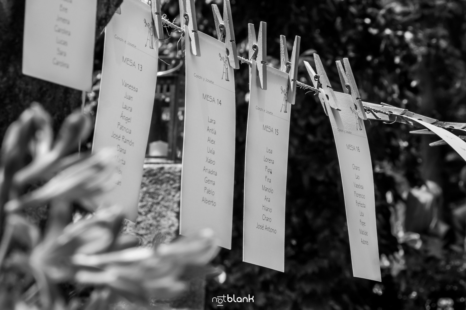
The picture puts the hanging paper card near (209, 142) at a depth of 32.2 inches.
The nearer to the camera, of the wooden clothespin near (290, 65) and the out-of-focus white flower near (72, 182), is the out-of-focus white flower.
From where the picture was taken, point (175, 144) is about 53.6 inches away.
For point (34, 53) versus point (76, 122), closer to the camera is point (76, 122).
